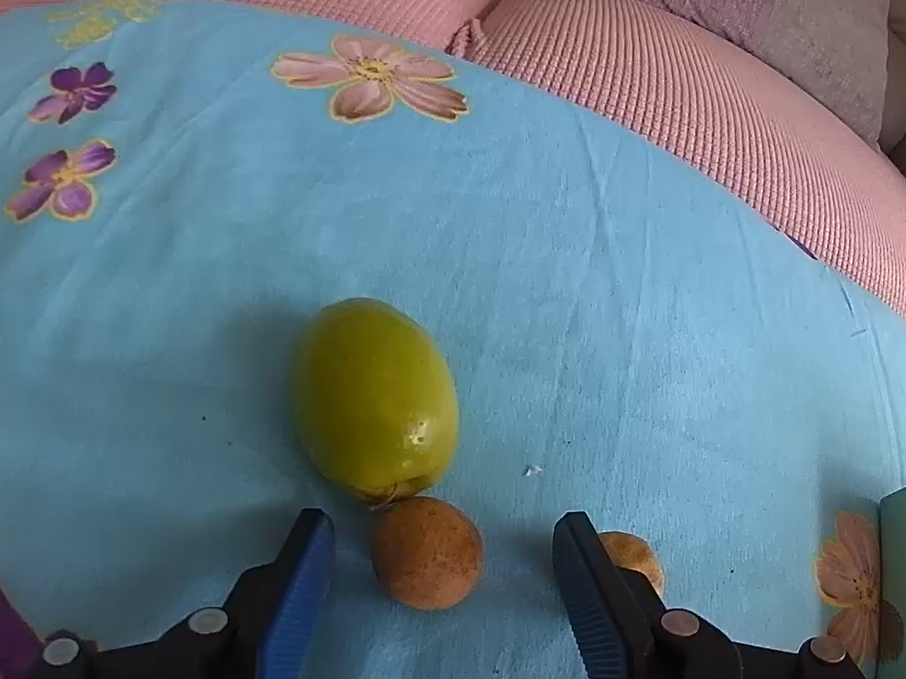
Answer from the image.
> Which way must the green fruit seen at (375, 402) move to reach the cloth seen at (90, 381), left or right?
left
> Is the small brown round fruit seen at (426, 553) narrow enough to fit in a gripper that opens to 10 mm? Yes or no?
no
> The cloth seen at (90, 381) is the target. Which way does the small brown round fruit seen at (426, 553) have to move in the image to reach it, right or left?
left
> For reaching the small brown round fruit seen at (426, 553), does the cloth seen at (90, 381) go up or down in the picture?
down
> Say whether the green fruit seen at (375, 402) appears up or down from the small brown round fruit seen at (426, 553) in the image.
up
